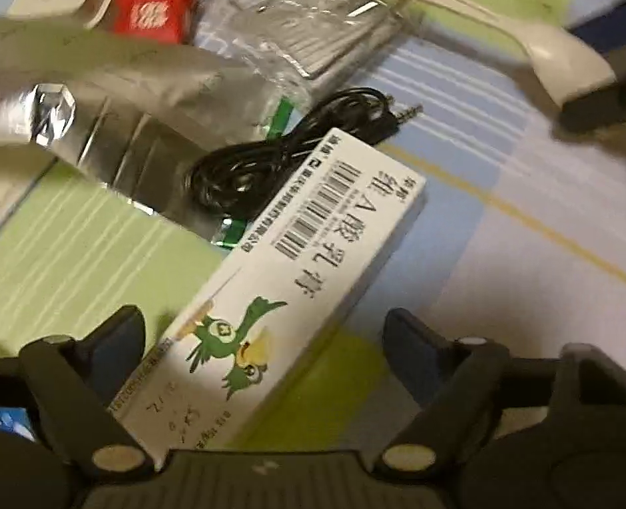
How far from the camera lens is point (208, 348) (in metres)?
0.147

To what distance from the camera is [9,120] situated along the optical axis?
148 millimetres

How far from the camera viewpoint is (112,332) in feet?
0.394

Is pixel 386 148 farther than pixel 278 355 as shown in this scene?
Yes

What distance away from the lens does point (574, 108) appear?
0.161 meters

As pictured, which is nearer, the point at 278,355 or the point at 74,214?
the point at 278,355

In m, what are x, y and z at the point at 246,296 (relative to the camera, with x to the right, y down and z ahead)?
(-0.020, 0.013, 0.151)

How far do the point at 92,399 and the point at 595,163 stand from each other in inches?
7.75

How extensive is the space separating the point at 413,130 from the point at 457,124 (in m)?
0.019

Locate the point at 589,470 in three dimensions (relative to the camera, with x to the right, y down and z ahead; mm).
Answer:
(39, 31, 57)

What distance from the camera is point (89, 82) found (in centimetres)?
15.7

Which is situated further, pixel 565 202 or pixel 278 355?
pixel 565 202

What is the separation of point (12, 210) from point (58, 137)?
0.070 meters

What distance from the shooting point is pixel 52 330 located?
179 mm

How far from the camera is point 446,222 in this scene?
180 mm

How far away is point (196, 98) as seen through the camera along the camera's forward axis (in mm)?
179

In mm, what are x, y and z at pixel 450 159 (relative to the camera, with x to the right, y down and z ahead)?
(55, -36, 189)

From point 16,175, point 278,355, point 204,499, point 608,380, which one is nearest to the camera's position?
point 204,499

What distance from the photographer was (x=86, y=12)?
0.680 ft

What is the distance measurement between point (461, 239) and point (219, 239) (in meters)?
0.089

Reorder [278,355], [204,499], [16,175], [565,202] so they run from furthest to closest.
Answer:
[16,175], [565,202], [278,355], [204,499]

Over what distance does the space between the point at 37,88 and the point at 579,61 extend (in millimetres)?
200

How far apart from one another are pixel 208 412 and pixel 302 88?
0.395 ft
